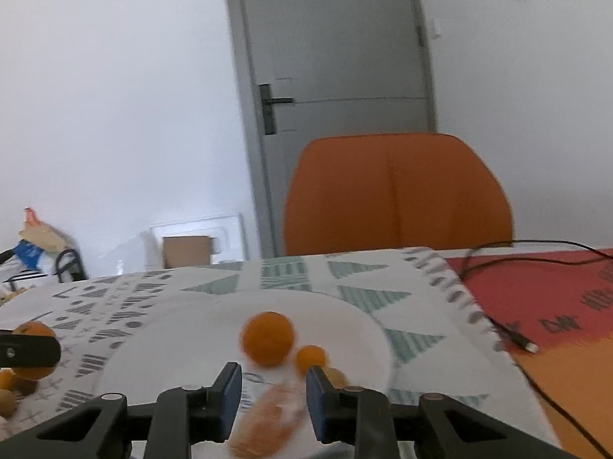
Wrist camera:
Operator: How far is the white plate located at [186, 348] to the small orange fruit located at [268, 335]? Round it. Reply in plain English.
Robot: About 8 cm, straight-line.
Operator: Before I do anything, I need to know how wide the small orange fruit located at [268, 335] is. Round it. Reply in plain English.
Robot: 4 cm or so.
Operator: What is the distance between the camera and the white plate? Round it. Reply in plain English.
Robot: It's roughly 30 cm from the lens.
